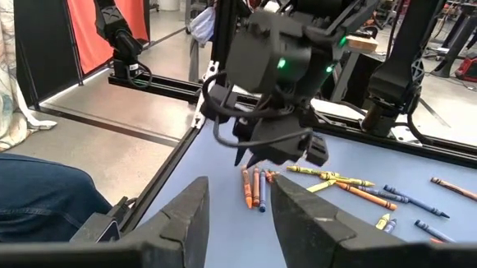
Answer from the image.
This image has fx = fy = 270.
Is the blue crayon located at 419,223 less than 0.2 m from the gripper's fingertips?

No.

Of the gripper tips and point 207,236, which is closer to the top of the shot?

The gripper tips.

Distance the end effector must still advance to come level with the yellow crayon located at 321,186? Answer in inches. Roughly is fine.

Around 11 in.

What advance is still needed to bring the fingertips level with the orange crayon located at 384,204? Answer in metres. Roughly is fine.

Around 0.25 m.

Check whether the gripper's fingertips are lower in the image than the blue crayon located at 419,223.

No.

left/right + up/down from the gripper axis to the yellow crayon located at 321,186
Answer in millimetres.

166 mm to the right, then 156 mm down.

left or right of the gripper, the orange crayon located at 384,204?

Right.

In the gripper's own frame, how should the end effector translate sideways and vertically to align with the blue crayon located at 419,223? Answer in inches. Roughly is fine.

11 in to the right, then 7 in down.

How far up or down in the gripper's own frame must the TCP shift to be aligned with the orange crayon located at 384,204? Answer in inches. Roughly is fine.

7 in down.

